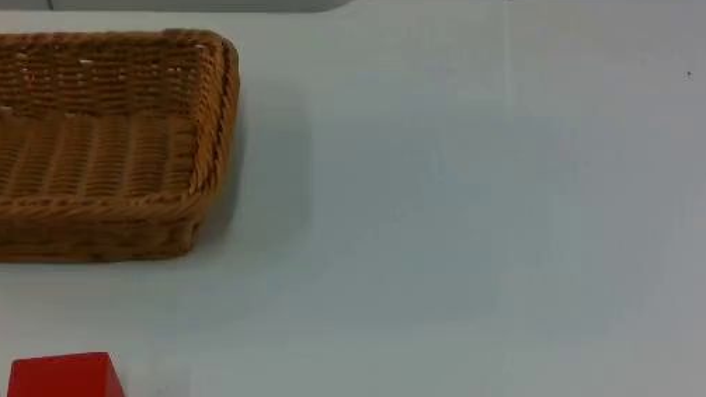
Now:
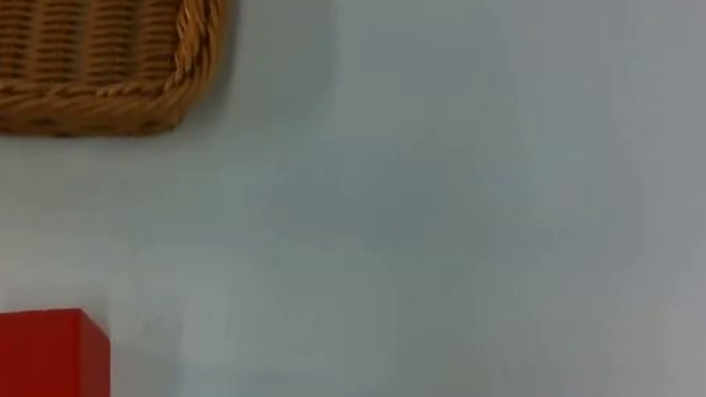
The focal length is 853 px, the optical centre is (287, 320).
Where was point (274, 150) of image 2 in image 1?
[266, 267]
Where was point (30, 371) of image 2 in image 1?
[64, 395]
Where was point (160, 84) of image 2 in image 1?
[178, 195]
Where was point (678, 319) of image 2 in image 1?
[603, 374]
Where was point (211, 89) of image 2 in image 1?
[215, 228]
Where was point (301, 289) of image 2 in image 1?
[289, 361]
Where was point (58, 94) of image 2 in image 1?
[100, 204]
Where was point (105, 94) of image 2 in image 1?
[137, 203]
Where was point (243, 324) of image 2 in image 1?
[240, 388]
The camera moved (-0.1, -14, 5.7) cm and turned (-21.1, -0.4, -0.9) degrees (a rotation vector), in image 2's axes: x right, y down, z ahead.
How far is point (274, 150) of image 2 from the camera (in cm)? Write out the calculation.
Match in image 1: (266, 267)
Lens distortion: small
Without the rotation = (266, 267) rotated by (21.1, 0.4, 0.9) degrees = (274, -72)
Parallax in y = -72 - 150 = -222 px
Pixels from centre = -72 - 320 = -392 px
Depth = (focal length * move down - pixels from centre * move ahead) / parallax = (853 * (-14) - (-392) * 5.7) / (-222) = (-11942 - (-2234.4)) / (-222) = -9707.6 / (-222) = 43.7 cm
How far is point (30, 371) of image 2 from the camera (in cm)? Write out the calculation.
Match in image 1: (64, 395)
Lens distortion: small
Without the rotation = (64, 395) rotated by (21.1, 0.4, 0.9) degrees = (64, 71)
Parallax in y = 71 - 371 = -300 px
Pixels from centre = 71 - 320 = -249 px
Depth = (focal length * move down - pixels from centre * move ahead) / parallax = (853 * (-14) - (-249) * 5.7) / (-300) = (-11942 - (-1419.3)) / (-300) = -10522.7 / (-300) = 35.1 cm
